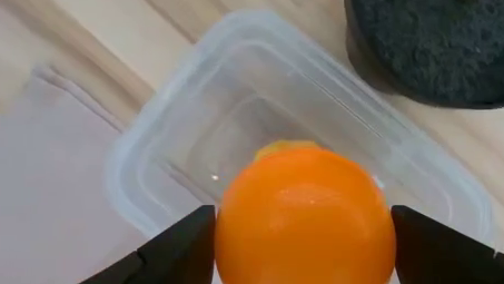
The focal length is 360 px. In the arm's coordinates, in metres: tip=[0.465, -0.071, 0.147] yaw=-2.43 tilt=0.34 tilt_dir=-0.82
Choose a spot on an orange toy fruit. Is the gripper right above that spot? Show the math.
Orange toy fruit: pixel (303, 237)
Going straight down, the gripper lands at: (311, 220)
Gap right in the image ≈ -0.004 m
Gap up in the image ≈ 0.000 m
Image right, in the arm's axes = (cos(yaw), sin(yaw)) = (cos(-2.43), sin(-2.43)) = (-0.757, -0.653)
Image up, in the arm's axes = (-sin(yaw), cos(yaw)) = (0.653, -0.757)
Move = gap right × image right + gap up × image up = -0.004 × (-0.757, -0.653) + 0.000 × (0.653, -0.757) = (0.003, 0.003) m
Goal = tip + move = (0.465, -0.071) + (0.003, 0.003) = (0.468, -0.068) m
Distance to move = √(0.003² + 0.003²) = 0.004 m
Lined up (within 0.02 m)? 0.004 < 0.02, so yes
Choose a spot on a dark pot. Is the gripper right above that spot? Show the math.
Dark pot: pixel (470, 22)
Going straight down, the gripper lands at: (311, 220)
Gap right in the image ≈ 0.086 m
Gap up in the image ≈ 0.086 m
Image right, in the arm's axes = (cos(yaw), sin(yaw)) = (cos(-2.43), sin(-2.43)) = (-0.757, -0.653)
Image up, in the arm's axes = (-sin(yaw), cos(yaw)) = (0.653, -0.757)
Move = gap right × image right + gap up × image up = 0.086 × (-0.757, -0.653) + 0.086 × (0.653, -0.757) = (-0.009, -0.121) m
Goal = tip + move = (0.465, -0.071) + (-0.009, -0.121) = (0.456, -0.192) m
Distance to move = √((-0.009)² + (-0.121)²) = 0.121 m
Lined up (within 0.02 m)? 0.121 ≥ 0.02, so no
